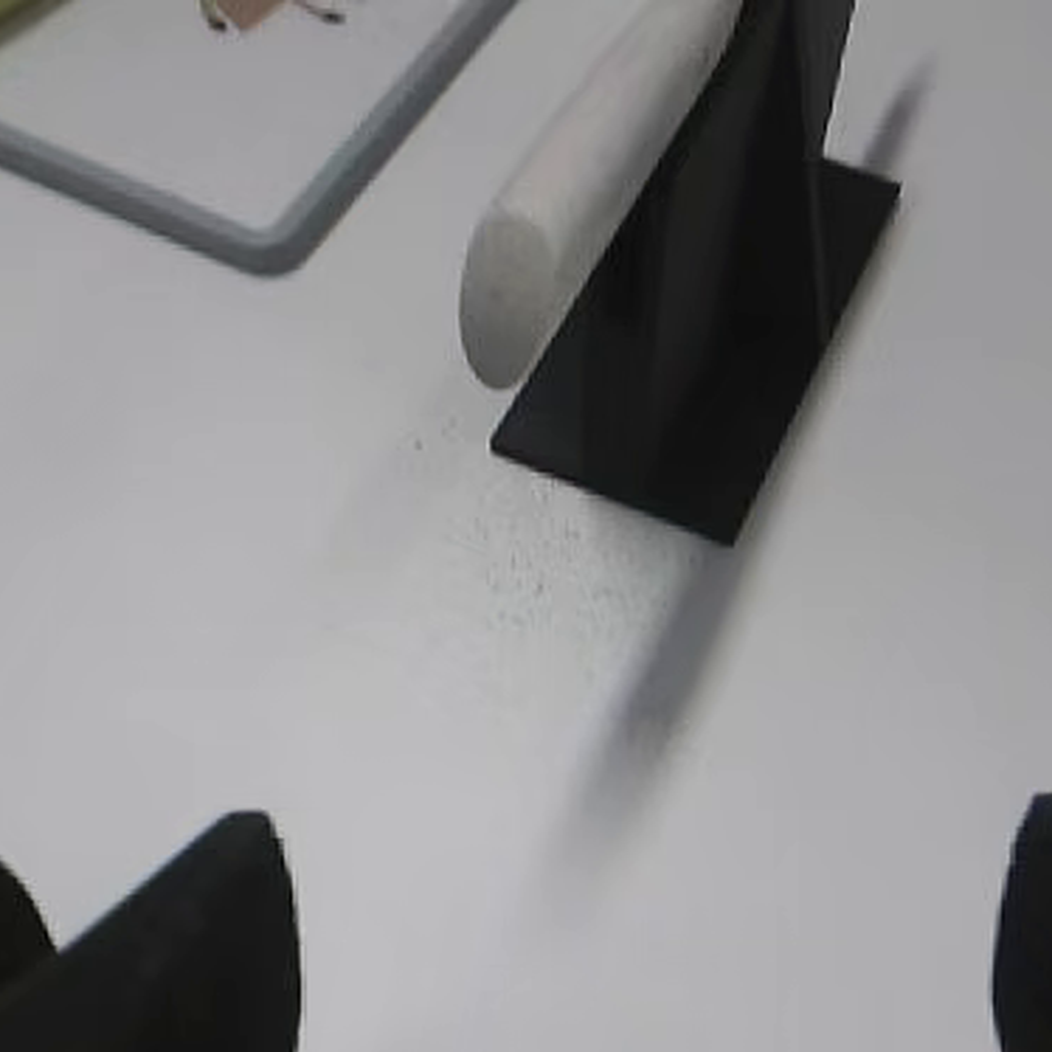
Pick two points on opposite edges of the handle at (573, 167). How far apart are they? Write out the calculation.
Actual size ~ 2.3 cm
Edges: (532, 142), (633, 204)
Apparent size = sqrt((633 - 532)**2 + (204 - 142)**2) = 119 px
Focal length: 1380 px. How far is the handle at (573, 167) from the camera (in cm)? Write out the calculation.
Depth = focal length * actual size / apparent size = 1380 * 2.3 / 119 = 26.7 cm
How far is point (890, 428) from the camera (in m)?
0.424
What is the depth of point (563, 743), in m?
0.366
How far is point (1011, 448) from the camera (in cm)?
42.4
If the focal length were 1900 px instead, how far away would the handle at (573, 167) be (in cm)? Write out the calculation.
Depth = focal length * actual size / apparent size = 1900 * 2.3 / 119 = 36.7 cm
